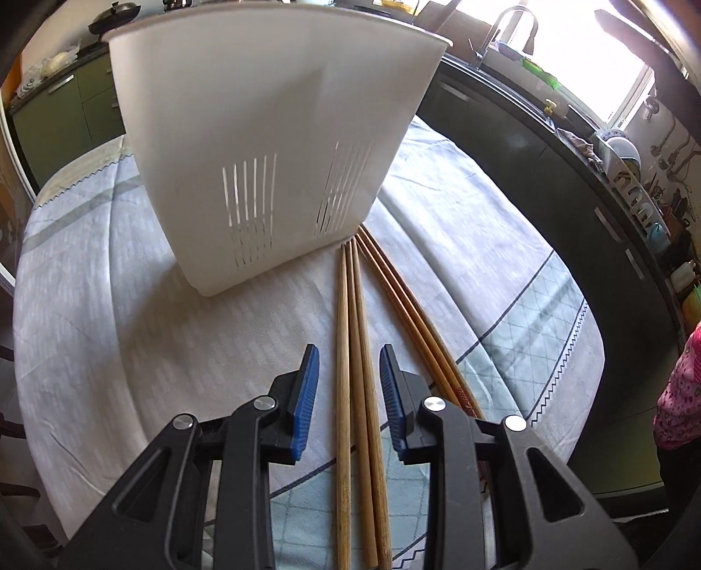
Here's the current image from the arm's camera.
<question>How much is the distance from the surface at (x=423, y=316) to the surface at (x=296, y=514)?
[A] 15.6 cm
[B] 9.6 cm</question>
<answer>A</answer>
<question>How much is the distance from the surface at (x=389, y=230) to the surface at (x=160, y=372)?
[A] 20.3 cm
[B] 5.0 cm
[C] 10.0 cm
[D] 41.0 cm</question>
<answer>A</answer>
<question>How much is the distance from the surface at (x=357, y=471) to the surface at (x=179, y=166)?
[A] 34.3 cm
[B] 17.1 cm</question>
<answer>B</answer>
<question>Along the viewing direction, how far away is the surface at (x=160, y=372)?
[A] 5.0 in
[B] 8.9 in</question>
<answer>A</answer>
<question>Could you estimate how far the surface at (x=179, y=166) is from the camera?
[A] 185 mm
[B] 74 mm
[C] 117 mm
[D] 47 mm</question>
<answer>B</answer>
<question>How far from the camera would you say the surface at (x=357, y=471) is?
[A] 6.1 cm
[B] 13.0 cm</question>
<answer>B</answer>
